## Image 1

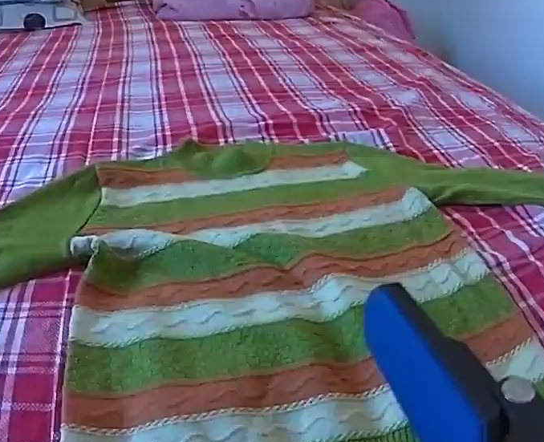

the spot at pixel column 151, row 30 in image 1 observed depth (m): 1.38
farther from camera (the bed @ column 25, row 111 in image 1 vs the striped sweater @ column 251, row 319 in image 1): bed
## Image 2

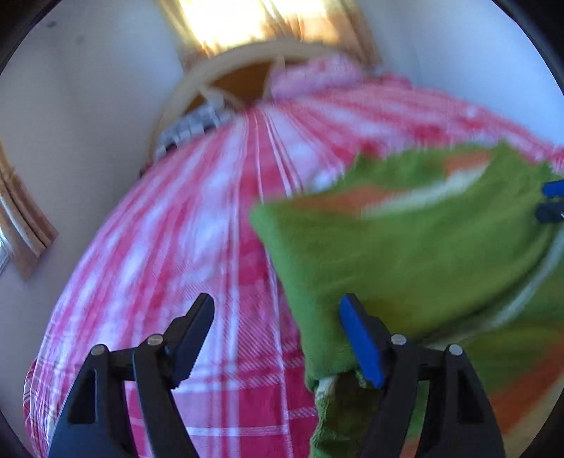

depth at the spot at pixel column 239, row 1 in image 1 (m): 1.48
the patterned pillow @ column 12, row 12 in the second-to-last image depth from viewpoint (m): 1.39
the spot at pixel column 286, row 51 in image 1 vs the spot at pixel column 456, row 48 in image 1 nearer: spot at pixel column 286, row 51 in image 1
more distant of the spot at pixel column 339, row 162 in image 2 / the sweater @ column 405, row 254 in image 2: spot at pixel column 339, row 162 in image 2
